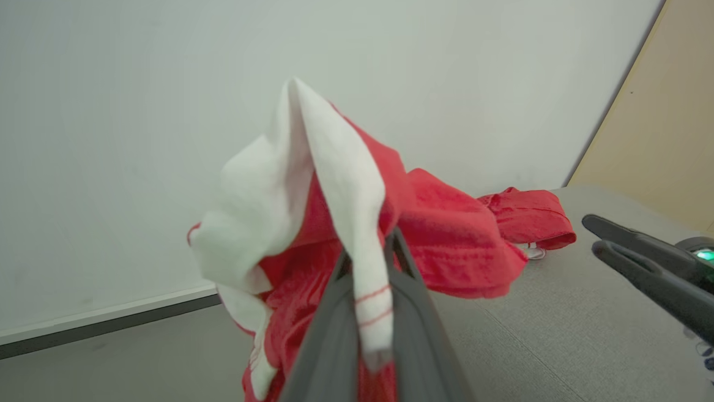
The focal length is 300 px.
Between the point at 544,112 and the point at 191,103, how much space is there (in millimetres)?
1194

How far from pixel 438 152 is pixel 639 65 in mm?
1078

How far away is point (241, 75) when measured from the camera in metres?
0.548

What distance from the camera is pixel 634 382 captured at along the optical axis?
1.182 feet

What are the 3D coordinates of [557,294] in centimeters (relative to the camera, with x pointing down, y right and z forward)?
(15.4, 33.3, 47.2)

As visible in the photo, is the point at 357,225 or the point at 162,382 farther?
the point at 162,382

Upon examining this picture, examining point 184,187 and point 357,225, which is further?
point 184,187

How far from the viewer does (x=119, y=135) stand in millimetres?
494

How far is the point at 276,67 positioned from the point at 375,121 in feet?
0.891

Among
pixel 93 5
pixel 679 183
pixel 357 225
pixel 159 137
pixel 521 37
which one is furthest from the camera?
pixel 679 183

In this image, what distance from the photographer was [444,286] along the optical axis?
128 millimetres

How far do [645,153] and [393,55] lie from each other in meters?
1.251

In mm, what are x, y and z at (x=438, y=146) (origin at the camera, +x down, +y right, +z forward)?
(-167, 250, 912)

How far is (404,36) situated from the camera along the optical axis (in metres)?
0.676

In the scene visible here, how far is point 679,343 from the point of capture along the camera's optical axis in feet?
1.349

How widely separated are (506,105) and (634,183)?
0.786m

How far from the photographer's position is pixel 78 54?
16.61 inches

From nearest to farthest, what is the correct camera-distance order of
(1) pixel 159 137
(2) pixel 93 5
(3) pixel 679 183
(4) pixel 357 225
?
(4) pixel 357 225, (2) pixel 93 5, (1) pixel 159 137, (3) pixel 679 183

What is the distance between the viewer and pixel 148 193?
0.560m

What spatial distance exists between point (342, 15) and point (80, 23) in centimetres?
41.5

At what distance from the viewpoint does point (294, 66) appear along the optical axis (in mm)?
588

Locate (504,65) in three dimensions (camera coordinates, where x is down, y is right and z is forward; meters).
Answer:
(-0.412, 0.446, 0.888)
